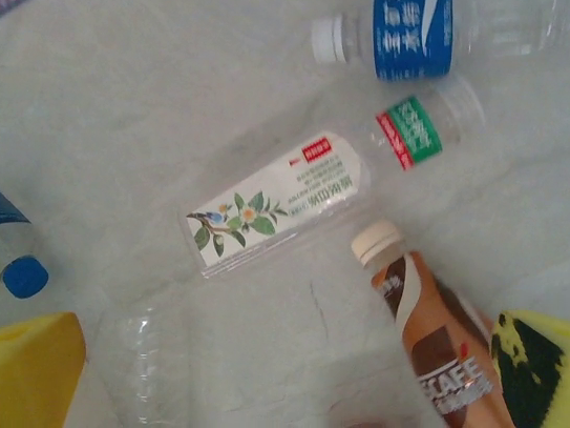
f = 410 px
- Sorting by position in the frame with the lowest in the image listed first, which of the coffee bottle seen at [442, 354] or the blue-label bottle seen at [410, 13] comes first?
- the coffee bottle
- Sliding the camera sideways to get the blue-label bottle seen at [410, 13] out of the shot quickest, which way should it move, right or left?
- left
